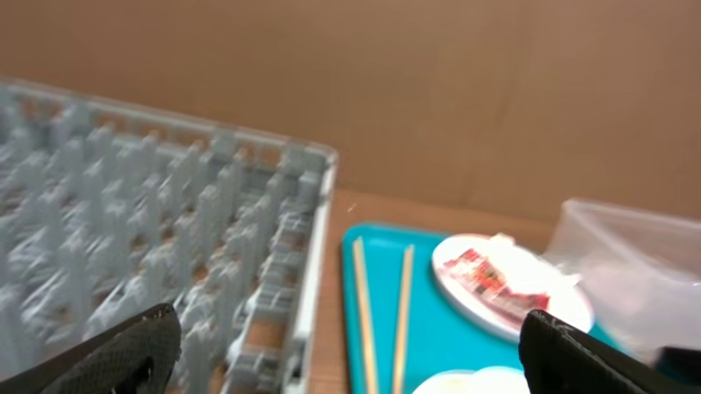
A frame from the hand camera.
Estimate the left/right move needed to align the gripper with the wooden chopstick at (358, 257). I need it in m. A rough figure will do. Answer: right by 0.01 m
I want to know how far the wooden chopstick at (358, 257) is from the camera. I need it in m. A rough figure will do. Answer: 0.44 m
